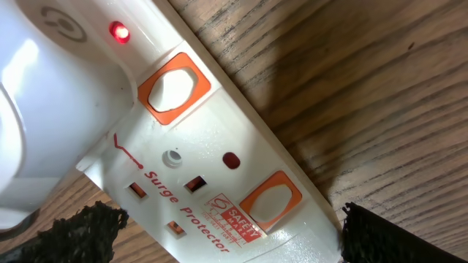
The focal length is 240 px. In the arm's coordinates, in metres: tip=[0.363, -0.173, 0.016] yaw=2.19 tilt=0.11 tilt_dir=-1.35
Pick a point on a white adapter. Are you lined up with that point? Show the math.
White adapter: at (44, 109)
Where the gripper would land: (231, 217)
Gap right in the image ~ -0.036 m
Gap up in the image ~ 0.054 m
Image right, in the arm's axes = (cos(yaw), sin(yaw)) = (cos(2.19), sin(2.19)) = (-0.580, 0.814)
Image up, in the arm's axes = (-sin(yaw), cos(yaw)) = (-0.814, -0.580)
Move = gap right * image right + gap up * image up = -0.036 * (-0.580, 0.814) + 0.054 * (-0.814, -0.580) = (-0.023, -0.061) m
New position = tip + move = (0.363, -0.173) + (-0.023, -0.061) = (0.340, -0.234) m
Length of the move = sqrt((-0.023)**2 + (-0.061)**2) = 0.065 m
Lined up (within 0.02 m)? 0.065 >= 0.02, so no
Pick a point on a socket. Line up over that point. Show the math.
Socket: at (219, 168)
Where the gripper would land: (231, 217)
Gap right in the image ~ -0.004 m
Gap up in the image ~ 0.024 m
Image right, in the arm's axes = (cos(yaw), sin(yaw)) = (cos(2.19), sin(2.19)) = (-0.580, 0.814)
Image up, in the arm's axes = (-sin(yaw), cos(yaw)) = (-0.814, -0.580)
Move = gap right * image right + gap up * image up = -0.004 * (-0.580, 0.814) + 0.024 * (-0.814, -0.580) = (-0.017, -0.017) m
New position = tip + move = (0.363, -0.173) + (-0.017, -0.017) = (0.346, -0.190) m
Length of the move = sqrt((-0.017)**2 + (-0.017)**2) = 0.024 m
Lined up already (within 0.02 m)? 0.024 >= 0.02, so no
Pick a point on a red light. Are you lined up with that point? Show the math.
Red light: at (119, 32)
Where the gripper would land: (231, 217)
Gap right in the image ~ -0.034 m
Gap up in the image ~ 0.069 m
Image right, in the arm's axes = (cos(yaw), sin(yaw)) = (cos(2.19), sin(2.19)) = (-0.580, 0.814)
Image up, in the arm's axes = (-sin(yaw), cos(yaw)) = (-0.814, -0.580)
Move = gap right * image right + gap up * image up = -0.034 * (-0.580, 0.814) + 0.069 * (-0.814, -0.580) = (-0.036, -0.068) m
New position = tip + move = (0.363, -0.173) + (-0.036, -0.068) = (0.327, -0.241) m
Length of the move = sqrt((-0.036)**2 + (-0.068)**2) = 0.077 m
Lined up (within 0.02 m)? 0.077 >= 0.02, so no
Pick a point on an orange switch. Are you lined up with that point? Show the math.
Orange switch: at (174, 87)
Where the gripper would land: (231, 217)
Gap right in the image ~ -0.019 m
Gap up in the image ~ 0.051 m
Image right, in the arm's axes = (cos(yaw), sin(yaw)) = (cos(2.19), sin(2.19)) = (-0.580, 0.814)
Image up, in the arm's axes = (-sin(yaw), cos(yaw)) = (-0.814, -0.580)
Move = gap right * image right + gap up * image up = -0.019 * (-0.580, 0.814) + 0.051 * (-0.814, -0.580) = (-0.030, -0.045) m
New position = tip + move = (0.363, -0.173) + (-0.030, -0.045) = (0.333, -0.218) m
Length of the move = sqrt((-0.030)**2 + (-0.045)**2) = 0.054 m
Lined up (within 0.02 m)? 0.054 >= 0.02, so no
